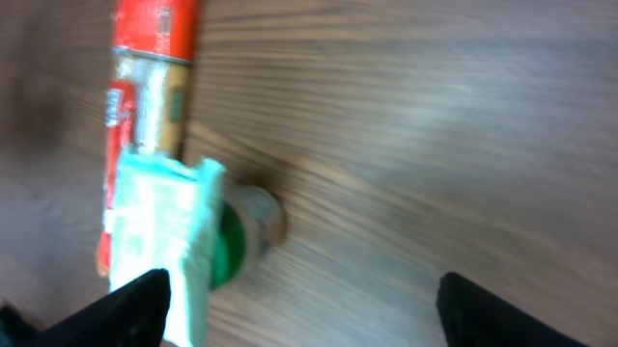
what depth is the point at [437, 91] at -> 213 mm
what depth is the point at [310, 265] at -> 265 mm
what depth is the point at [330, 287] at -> 259 mm
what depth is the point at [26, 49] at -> 406 mm
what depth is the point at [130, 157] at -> 193 mm
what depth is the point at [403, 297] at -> 235 mm
